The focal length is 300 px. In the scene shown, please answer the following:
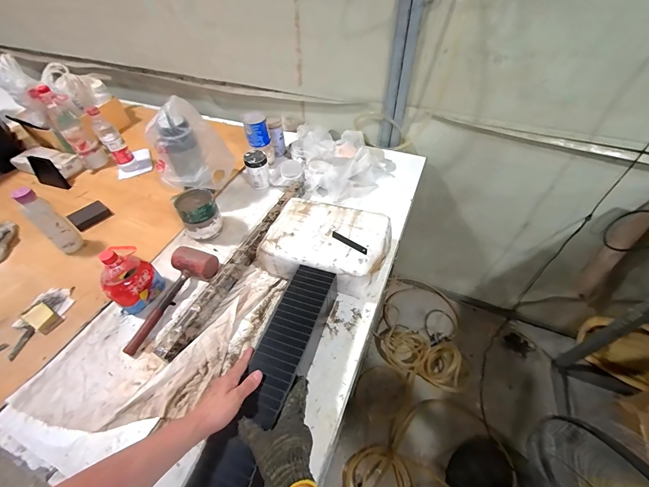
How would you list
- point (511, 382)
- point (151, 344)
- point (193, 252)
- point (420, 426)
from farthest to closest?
point (511, 382), point (420, 426), point (193, 252), point (151, 344)

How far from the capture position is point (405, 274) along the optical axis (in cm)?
154.1

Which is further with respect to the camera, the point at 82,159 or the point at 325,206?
the point at 82,159

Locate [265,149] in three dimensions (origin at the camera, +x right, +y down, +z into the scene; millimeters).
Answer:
(-200, -316, 1015)

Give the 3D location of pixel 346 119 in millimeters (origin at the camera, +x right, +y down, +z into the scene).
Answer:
(83, -476, 1160)

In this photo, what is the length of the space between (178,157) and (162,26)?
0.741 m

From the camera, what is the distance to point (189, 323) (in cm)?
64.4

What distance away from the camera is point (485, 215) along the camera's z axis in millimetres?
1196

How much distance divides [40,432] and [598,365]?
6.366 feet

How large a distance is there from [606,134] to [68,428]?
147.9 centimetres

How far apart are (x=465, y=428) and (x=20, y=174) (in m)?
1.927

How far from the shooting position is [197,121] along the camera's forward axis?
32.92 inches

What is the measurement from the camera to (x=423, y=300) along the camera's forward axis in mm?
1572

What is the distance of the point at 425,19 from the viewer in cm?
83.1

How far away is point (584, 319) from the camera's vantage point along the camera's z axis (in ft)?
4.445

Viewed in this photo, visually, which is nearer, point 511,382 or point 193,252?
point 193,252

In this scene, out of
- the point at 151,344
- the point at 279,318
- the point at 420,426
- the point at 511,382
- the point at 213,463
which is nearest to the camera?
the point at 213,463

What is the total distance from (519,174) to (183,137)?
1077mm

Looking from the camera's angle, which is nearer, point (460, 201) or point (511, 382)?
point (460, 201)

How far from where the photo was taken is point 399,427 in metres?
1.222

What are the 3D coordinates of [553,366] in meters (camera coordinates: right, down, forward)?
(1.016, 0.544, 1.335)

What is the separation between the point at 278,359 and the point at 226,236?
45.5cm

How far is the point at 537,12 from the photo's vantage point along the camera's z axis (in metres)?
0.728
